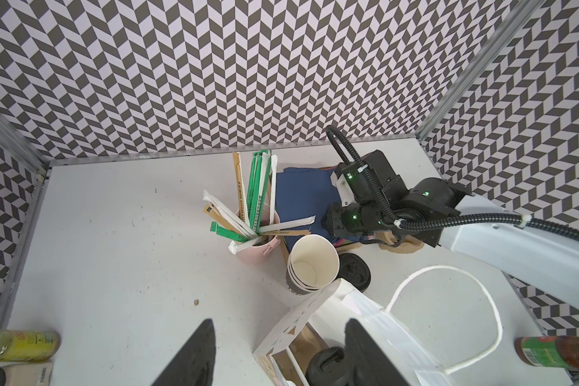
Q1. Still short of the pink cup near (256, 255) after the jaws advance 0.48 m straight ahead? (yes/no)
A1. no

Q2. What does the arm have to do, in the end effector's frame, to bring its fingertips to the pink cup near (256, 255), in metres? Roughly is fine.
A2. 0.03 to the left, 0.24 down, 0.32 forward

